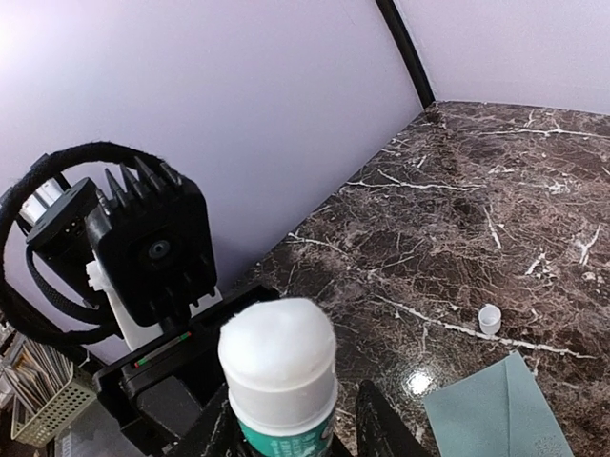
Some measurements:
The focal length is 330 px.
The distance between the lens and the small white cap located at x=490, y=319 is 11 in.
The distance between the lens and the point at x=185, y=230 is 4 in.
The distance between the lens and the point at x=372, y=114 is 28 in.
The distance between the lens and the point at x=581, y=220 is 12 in.
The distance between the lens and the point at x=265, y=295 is 6 in.
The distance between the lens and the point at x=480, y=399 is 10 in.
